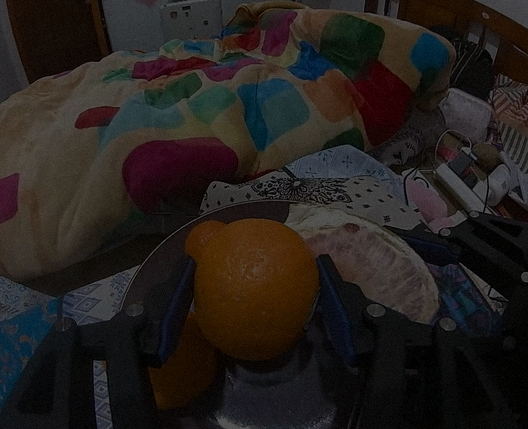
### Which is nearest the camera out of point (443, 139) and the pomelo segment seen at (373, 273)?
pomelo segment seen at (373, 273)

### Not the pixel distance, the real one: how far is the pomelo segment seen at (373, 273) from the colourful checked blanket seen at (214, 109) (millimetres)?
348

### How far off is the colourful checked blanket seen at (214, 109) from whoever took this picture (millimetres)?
383

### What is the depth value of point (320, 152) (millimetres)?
382

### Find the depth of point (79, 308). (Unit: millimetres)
159

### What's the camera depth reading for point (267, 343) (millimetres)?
91

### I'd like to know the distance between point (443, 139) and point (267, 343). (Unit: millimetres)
825

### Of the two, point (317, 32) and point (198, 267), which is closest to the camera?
point (198, 267)

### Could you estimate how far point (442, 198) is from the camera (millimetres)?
478

